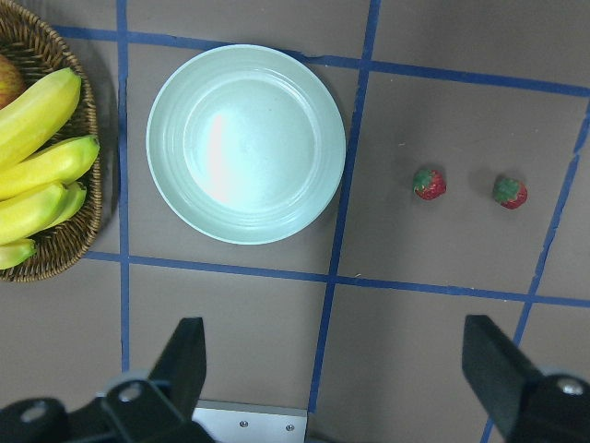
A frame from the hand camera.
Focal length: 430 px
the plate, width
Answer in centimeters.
19.5
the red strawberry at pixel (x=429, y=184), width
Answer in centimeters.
3.2
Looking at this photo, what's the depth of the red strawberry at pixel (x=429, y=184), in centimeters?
43.7
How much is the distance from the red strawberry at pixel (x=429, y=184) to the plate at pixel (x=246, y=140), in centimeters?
19.1
